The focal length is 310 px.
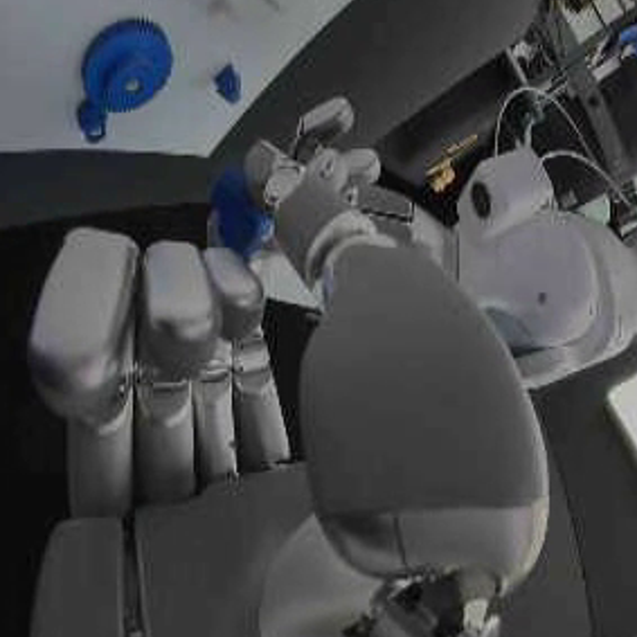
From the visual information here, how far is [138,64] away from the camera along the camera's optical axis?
132 millimetres

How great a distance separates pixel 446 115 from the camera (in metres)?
1.134

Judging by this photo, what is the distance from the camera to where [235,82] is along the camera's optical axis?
20.5cm

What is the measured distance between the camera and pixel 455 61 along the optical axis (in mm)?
418

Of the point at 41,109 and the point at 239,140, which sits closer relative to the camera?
the point at 41,109

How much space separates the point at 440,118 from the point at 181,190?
1.207 meters

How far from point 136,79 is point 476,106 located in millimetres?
1357

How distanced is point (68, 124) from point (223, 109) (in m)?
0.146

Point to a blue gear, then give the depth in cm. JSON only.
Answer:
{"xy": [118, 55], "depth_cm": 12.2}

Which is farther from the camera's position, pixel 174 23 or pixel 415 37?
pixel 415 37

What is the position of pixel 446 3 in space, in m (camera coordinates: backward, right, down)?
(-0.259, 0.158, -0.288)

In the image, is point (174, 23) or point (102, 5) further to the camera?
point (174, 23)

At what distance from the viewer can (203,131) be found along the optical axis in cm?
26.6

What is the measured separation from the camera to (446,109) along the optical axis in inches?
43.99

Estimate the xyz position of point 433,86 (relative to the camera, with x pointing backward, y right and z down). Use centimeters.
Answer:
(-48.1, 22.4, -34.2)

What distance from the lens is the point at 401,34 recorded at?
28.8cm

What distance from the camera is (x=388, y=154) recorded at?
1.256m

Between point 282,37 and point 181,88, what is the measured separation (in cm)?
9.2
